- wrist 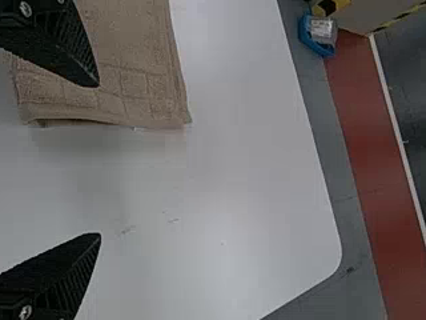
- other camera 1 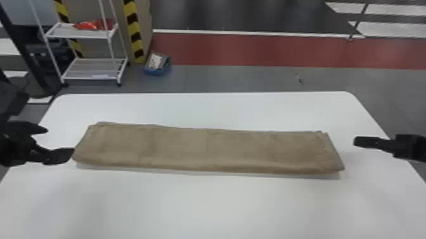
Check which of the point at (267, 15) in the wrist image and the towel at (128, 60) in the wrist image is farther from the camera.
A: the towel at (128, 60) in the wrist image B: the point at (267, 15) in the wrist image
B
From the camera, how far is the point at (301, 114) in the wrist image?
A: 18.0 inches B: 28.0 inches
A
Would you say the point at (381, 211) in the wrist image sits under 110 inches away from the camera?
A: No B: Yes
B
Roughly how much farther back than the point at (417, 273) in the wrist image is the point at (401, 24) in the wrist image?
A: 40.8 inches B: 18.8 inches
A
